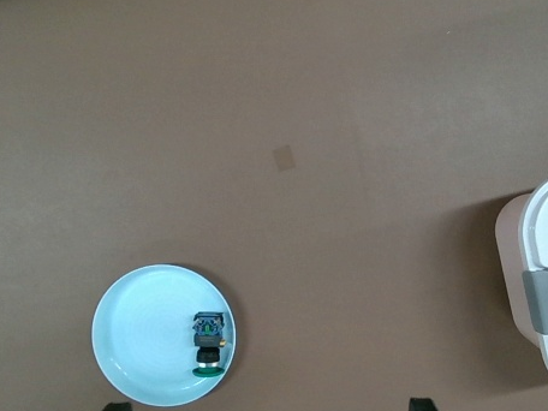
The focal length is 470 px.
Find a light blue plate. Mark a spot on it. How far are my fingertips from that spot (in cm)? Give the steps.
Where the fingertips would meet: at (273, 408), depth ≈ 16.4 cm
Light blue plate: at (143, 334), depth ≈ 60.5 cm
Ahead = object depth - fingertip depth = 60.5 - 16.4 = 44.1 cm
Right of the fingertips ≈ -19.7 cm
Down from the fingertips ≈ 7.1 cm
Total distance = √(ahead² + right² + down²) = √(44.1² + (-19.7)² + 7.1²) = 48.8 cm
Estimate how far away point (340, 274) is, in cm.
60.6
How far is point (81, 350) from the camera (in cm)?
61.0
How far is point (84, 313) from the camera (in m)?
0.608
